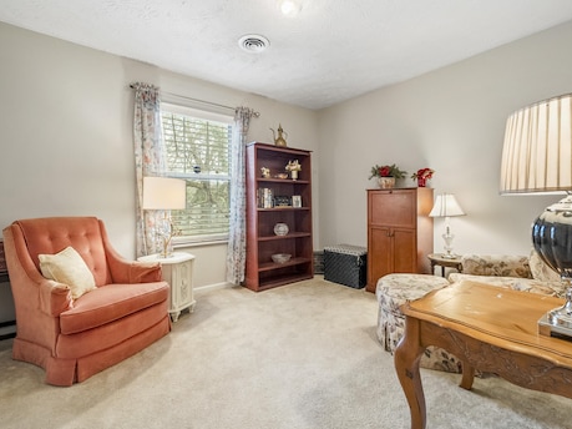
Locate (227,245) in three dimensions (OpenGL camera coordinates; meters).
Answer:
(-0.76, -0.39, -3.78)

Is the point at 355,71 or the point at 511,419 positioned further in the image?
the point at 355,71

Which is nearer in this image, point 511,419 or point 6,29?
point 511,419

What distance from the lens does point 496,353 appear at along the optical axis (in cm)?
95

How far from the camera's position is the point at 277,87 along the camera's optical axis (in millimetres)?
3686

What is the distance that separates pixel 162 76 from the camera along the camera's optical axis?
3.16 m

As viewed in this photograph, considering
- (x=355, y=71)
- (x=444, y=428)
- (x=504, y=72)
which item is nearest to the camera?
(x=444, y=428)

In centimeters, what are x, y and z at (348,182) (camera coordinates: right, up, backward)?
(95, 49, -425)

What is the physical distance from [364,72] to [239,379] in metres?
3.29

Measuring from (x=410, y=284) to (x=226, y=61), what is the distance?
2800 millimetres

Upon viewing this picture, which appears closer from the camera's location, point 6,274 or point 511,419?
point 511,419

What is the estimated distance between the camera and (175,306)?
2.71 metres

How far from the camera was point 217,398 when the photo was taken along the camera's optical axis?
166cm

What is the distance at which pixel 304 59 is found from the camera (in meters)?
2.92

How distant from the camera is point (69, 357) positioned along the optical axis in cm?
177

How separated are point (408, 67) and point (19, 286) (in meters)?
4.02

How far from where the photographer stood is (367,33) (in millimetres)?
2467

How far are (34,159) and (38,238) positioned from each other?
0.84 m

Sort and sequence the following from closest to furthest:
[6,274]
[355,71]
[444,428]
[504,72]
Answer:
[444,428] → [6,274] → [504,72] → [355,71]

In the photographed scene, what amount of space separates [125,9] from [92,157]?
1.37 m

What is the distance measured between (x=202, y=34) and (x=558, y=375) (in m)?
3.06

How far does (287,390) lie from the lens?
1711 mm

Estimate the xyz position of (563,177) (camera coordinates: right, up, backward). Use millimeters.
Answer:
(791, 107, -789)
